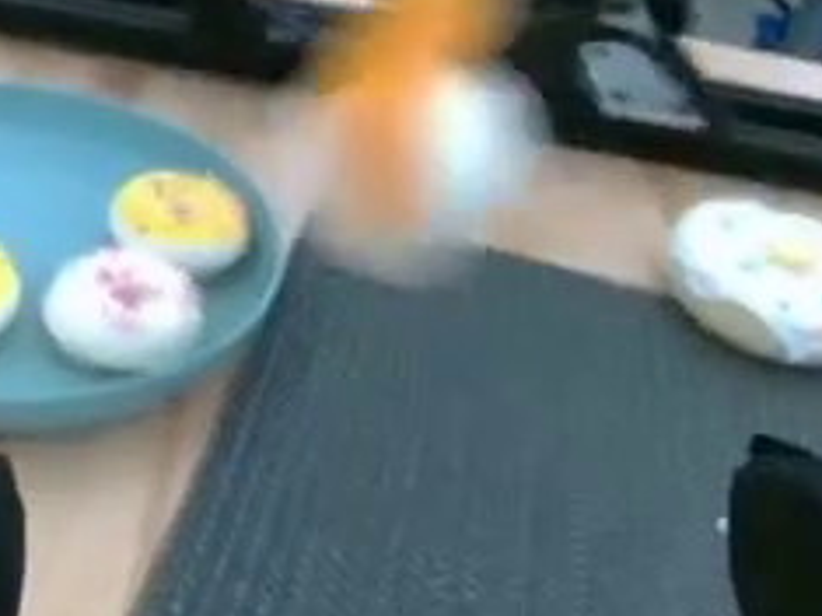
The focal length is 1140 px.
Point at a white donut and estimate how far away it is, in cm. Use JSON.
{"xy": [127, 295], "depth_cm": 33.8}
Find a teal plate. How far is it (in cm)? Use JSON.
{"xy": [1, 159], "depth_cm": 41.8}
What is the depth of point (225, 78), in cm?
52.2
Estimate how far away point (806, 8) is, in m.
2.44
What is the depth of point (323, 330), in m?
0.38
